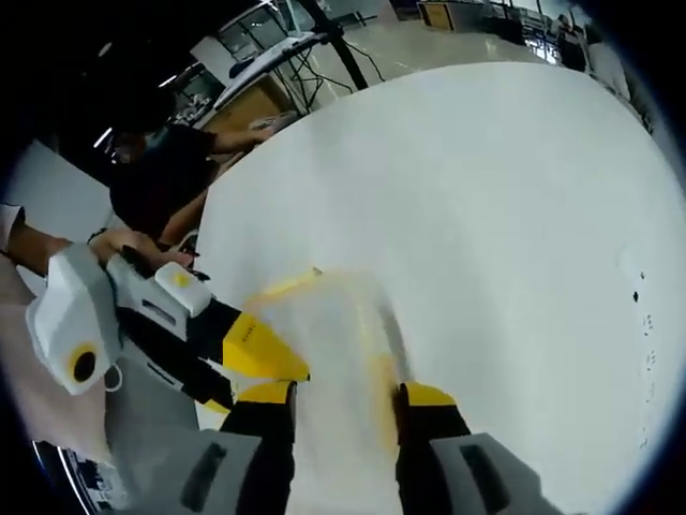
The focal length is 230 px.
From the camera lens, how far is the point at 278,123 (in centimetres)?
72.2

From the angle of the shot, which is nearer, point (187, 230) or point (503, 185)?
point (503, 185)

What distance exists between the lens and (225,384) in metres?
0.137

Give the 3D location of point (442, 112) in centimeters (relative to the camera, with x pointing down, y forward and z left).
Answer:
(-22.9, 23.7, -13.8)

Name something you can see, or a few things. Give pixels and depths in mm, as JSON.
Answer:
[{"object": "container", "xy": [332, 333], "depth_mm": 200}]

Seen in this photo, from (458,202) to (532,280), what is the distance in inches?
4.03

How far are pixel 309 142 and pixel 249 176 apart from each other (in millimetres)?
126

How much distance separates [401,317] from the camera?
18.1 cm

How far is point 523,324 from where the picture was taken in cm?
13.7

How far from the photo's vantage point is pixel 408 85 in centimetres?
28.6

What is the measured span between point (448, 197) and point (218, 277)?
12.37 inches

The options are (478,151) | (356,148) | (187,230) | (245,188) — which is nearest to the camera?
(478,151)

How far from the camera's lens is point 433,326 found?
16.9cm

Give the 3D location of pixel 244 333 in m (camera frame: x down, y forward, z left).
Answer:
(0.027, 0.095, 0.046)

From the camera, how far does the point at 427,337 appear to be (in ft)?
0.551

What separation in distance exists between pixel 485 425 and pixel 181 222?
0.872m

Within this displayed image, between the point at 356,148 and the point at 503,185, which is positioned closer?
the point at 503,185

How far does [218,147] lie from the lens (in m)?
0.682
